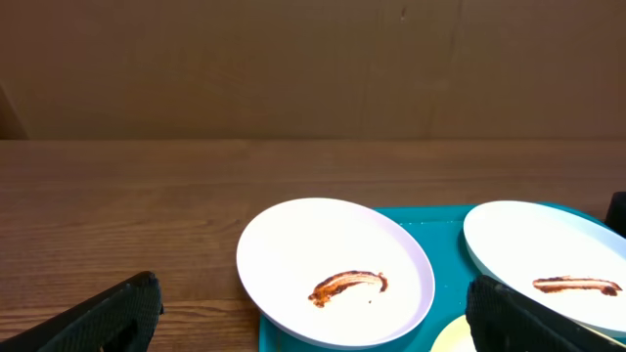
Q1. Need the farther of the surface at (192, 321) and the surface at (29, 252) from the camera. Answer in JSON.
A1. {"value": "surface at (29, 252)"}

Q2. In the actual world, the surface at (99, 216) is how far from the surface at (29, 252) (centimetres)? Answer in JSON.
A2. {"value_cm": 7}

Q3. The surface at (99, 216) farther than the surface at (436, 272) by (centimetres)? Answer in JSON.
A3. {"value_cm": 6}

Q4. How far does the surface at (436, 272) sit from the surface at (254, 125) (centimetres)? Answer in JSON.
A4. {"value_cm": 42}

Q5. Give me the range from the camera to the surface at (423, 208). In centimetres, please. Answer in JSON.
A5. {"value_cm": 41}

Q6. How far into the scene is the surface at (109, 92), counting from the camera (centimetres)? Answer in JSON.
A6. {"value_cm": 56}

